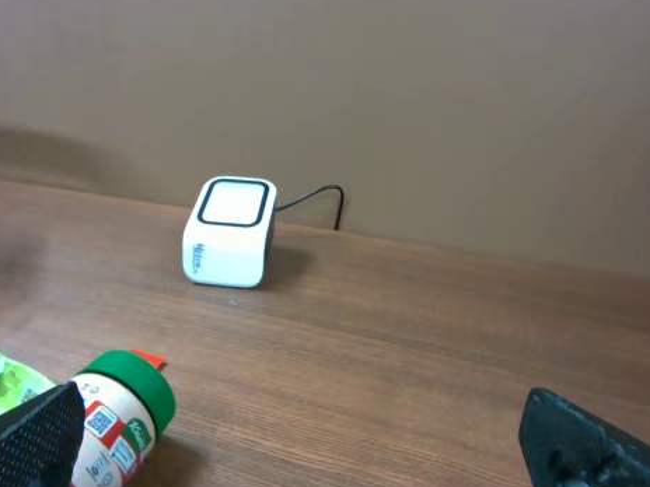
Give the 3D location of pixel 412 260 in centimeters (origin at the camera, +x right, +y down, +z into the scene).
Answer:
(10.9, 2.2, 57.9)

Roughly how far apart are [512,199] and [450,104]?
14.3 centimetres

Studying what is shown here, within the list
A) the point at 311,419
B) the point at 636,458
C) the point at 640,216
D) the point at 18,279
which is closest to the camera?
the point at 636,458

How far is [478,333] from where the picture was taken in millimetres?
449

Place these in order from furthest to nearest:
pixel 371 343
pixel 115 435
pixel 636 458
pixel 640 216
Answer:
pixel 640 216 → pixel 371 343 → pixel 115 435 → pixel 636 458

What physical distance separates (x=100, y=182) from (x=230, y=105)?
26.5 centimetres

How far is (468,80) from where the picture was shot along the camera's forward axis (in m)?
0.538

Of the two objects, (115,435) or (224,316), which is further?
(224,316)

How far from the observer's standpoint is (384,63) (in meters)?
0.549

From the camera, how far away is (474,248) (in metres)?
0.617

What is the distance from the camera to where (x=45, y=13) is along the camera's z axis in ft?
2.011

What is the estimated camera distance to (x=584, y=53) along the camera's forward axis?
0.502m

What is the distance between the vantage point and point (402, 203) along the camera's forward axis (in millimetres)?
615

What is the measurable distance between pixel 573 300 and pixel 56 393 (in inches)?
21.45

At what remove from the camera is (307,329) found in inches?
17.12

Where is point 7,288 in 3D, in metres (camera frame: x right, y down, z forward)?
(-0.332, 0.048, 0.456)

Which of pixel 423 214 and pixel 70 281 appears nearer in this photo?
pixel 70 281

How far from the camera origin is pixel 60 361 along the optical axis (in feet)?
1.201

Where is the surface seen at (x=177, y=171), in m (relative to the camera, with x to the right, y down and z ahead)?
(-0.221, -0.108, 0.669)

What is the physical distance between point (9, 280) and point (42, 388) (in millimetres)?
224

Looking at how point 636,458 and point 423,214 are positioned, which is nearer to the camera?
point 636,458

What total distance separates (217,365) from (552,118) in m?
0.459

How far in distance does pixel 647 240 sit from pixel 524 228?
14.0cm
